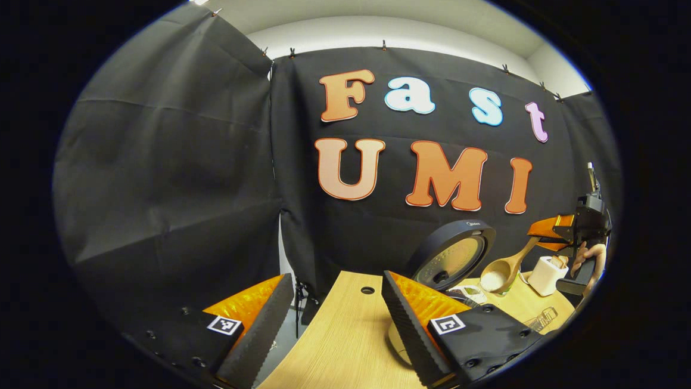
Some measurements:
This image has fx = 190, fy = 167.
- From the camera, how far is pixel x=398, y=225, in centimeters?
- It's about 84 cm away.
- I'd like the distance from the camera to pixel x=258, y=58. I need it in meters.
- 0.71 m, roughly.
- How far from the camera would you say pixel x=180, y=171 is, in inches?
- Close to 16 in.
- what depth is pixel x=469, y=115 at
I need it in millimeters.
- Somewhere near 691 mm.
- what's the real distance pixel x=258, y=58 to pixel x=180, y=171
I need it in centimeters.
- Just about 83 cm.
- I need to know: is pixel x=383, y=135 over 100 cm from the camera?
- Nope
